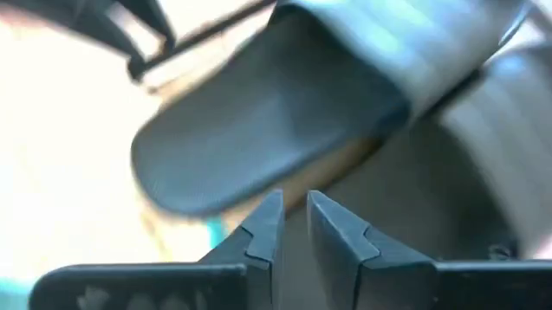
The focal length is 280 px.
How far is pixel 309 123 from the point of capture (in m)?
0.16

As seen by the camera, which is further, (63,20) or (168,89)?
(168,89)

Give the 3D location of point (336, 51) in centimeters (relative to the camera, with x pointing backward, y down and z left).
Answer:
(-16.9, -6.2, -3.7)

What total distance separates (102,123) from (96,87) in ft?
0.15

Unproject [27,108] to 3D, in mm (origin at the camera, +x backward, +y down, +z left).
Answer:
(-339, -57, 304)

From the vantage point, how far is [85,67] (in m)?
0.34

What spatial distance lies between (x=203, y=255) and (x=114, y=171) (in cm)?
14.4

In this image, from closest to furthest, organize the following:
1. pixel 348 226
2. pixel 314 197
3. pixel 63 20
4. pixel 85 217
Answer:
pixel 348 226 < pixel 314 197 < pixel 63 20 < pixel 85 217

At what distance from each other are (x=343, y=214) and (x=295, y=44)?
124mm

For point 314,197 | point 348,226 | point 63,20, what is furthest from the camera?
point 63,20

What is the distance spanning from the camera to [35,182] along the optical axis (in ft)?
1.08

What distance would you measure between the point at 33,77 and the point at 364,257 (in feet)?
1.45

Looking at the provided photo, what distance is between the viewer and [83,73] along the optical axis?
34.2cm

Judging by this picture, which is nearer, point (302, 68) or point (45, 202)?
point (302, 68)

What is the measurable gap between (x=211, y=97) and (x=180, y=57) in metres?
0.21

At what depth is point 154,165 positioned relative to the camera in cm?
15.3

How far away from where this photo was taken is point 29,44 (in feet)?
1.14

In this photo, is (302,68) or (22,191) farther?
(22,191)

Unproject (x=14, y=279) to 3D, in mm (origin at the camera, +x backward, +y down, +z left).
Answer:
(-318, 142, 300)

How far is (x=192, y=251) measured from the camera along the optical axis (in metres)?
0.32

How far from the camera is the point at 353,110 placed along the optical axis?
0.520ft

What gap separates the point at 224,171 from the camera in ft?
0.51

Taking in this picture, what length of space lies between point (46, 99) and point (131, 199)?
165 millimetres
